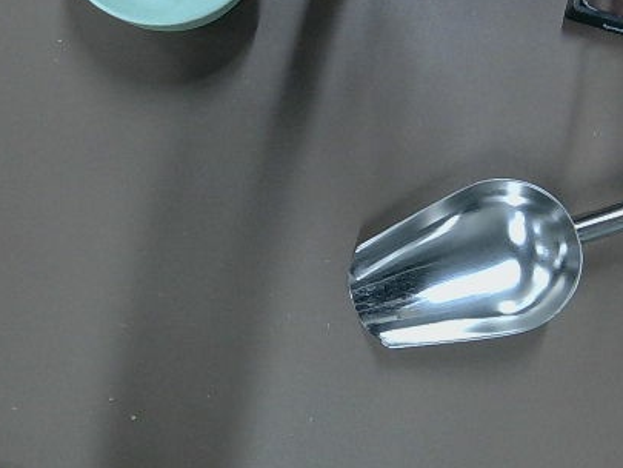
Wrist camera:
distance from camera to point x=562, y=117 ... 486 millimeters
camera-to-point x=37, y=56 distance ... 497 millimeters
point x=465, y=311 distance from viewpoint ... 457 millimeters
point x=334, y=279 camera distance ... 480 millimeters
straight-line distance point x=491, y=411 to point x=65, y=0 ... 405 millimeters
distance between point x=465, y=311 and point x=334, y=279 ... 89 millimeters
